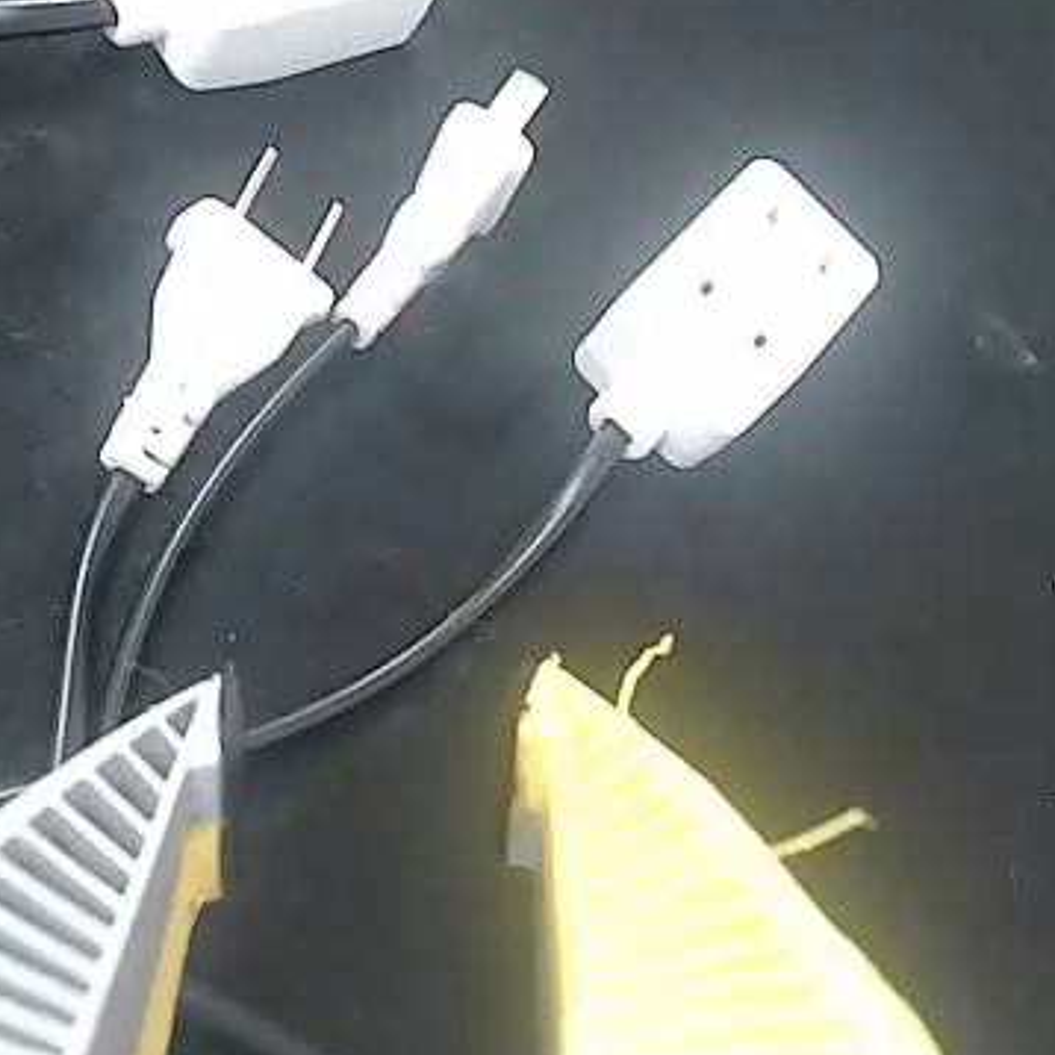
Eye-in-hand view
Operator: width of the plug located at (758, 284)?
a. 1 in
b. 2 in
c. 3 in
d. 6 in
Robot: a.
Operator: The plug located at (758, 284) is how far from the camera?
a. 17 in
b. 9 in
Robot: b.
